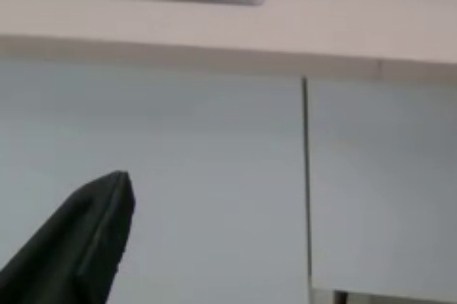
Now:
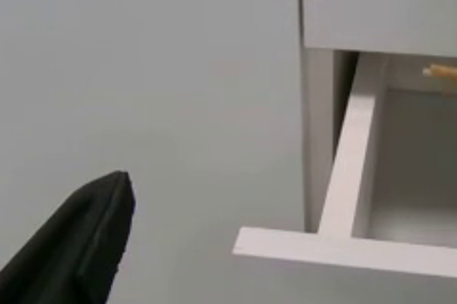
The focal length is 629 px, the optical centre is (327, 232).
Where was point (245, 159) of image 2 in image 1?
out of view
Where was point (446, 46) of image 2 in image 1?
[414, 295]
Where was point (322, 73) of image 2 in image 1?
[324, 301]
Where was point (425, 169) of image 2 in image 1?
out of view
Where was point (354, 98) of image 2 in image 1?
out of view
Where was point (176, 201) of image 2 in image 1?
out of view
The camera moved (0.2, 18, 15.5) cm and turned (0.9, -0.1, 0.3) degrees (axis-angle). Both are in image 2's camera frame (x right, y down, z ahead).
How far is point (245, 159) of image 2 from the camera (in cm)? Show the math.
In image 1: out of view, so can't triangulate
Depth: about 47.1 cm
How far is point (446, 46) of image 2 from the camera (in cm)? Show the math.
In image 1: (414, 295)
Lens distortion: small
Corrected for the turn = (414, 295) rotated by (-0.9, 0.1, -0.3) degrees = (416, 305)
Disparity in y = 305 - 46 = 259 px
Pixels from centre = 305 - 232 = 73 px
Depth = (focal length * move down - pixels from centre * move ahead) / disparity = (629 * 18 - 73 * 15.5) / 259 = (11322 - 1131.5) / 259 = 10190.5 / 259 = 39.3 cm
